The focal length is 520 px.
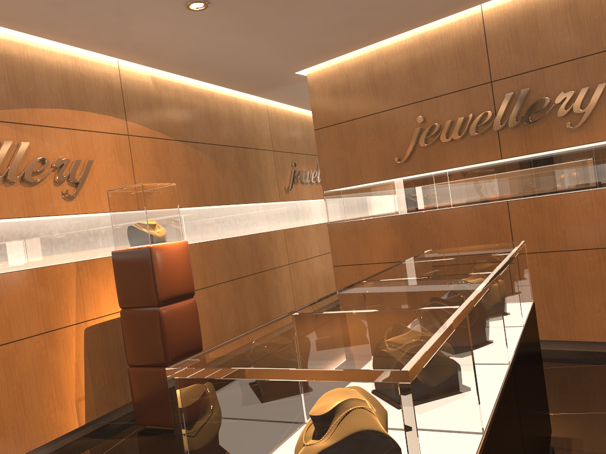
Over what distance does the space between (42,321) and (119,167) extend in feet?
5.28

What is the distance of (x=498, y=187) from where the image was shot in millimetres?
5072

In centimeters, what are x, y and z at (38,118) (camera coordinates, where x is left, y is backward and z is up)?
(216, -430, 89)

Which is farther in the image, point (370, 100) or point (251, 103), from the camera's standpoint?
point (251, 103)

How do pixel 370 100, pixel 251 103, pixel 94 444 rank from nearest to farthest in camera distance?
pixel 94 444 < pixel 370 100 < pixel 251 103

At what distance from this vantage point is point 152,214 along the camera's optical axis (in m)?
4.23

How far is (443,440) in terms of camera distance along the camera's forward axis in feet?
3.68

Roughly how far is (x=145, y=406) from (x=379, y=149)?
3.51 m

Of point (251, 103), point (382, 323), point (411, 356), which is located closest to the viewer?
point (411, 356)

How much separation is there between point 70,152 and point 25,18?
3.65ft

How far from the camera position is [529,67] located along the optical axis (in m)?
4.79

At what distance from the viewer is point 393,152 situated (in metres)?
5.72

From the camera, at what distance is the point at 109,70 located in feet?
16.5

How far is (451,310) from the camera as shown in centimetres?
146

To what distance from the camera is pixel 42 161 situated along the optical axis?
429 cm

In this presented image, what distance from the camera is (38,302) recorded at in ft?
13.5

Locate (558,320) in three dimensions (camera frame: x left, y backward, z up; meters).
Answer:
(-2.36, -4.85, -0.87)

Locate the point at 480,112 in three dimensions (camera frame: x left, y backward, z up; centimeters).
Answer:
(-172, -511, 111)

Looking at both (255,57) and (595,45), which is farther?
(255,57)

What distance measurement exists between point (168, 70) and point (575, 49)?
154 inches

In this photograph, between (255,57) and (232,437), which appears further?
(255,57)

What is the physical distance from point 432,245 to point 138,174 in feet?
10.2

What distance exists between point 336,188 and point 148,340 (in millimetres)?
2940
